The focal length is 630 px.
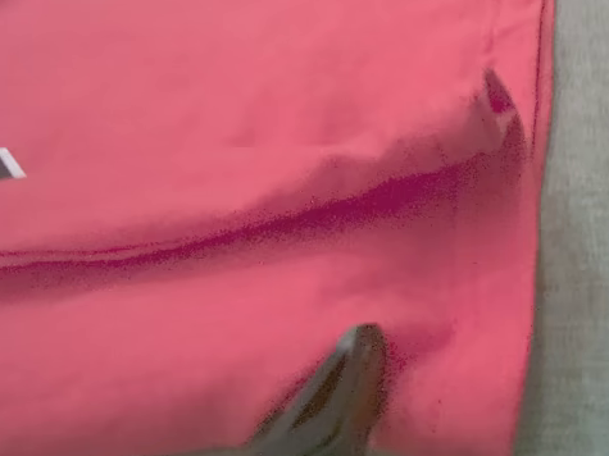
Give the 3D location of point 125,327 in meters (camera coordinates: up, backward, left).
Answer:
(-0.020, -0.141, 0.035)

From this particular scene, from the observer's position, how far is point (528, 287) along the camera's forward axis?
11.3cm

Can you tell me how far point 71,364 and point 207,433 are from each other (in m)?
0.032

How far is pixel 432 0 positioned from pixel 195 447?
140 millimetres

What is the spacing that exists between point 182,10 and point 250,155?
107 mm

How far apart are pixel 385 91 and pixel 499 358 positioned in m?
0.088

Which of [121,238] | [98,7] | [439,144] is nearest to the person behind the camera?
[439,144]

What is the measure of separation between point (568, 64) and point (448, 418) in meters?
0.103

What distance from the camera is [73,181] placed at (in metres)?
0.177

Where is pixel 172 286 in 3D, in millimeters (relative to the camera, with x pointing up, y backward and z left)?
(-13, -146, 26)

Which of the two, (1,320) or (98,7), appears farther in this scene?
(98,7)

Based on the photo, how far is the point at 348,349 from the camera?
0.334 feet

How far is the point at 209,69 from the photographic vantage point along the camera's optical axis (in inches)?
8.12

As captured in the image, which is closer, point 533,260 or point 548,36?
point 533,260

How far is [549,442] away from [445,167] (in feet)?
0.216

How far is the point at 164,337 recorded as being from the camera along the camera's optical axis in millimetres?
134

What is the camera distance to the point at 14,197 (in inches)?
6.98

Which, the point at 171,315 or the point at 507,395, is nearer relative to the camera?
the point at 507,395

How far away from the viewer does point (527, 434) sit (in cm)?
10.1

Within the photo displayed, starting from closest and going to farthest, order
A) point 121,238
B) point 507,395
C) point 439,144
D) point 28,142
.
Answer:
point 507,395 < point 439,144 < point 121,238 < point 28,142

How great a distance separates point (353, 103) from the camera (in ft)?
0.561

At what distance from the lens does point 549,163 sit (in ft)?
0.448

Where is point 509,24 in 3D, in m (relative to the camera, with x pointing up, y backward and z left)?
(0.055, -0.168, -0.054)
